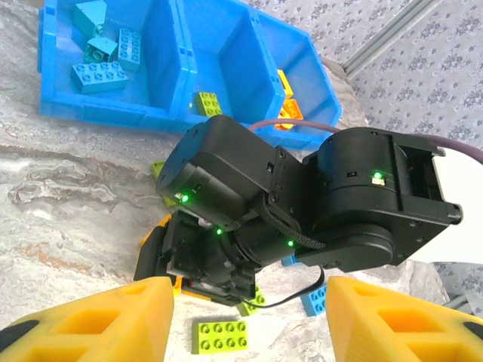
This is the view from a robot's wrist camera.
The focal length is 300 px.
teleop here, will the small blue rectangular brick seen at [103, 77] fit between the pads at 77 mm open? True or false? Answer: true
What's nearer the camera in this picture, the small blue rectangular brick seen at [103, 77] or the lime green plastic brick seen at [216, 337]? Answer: lime green plastic brick
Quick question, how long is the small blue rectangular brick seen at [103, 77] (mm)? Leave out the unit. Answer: 67
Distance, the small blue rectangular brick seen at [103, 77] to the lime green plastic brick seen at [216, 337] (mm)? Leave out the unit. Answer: 363
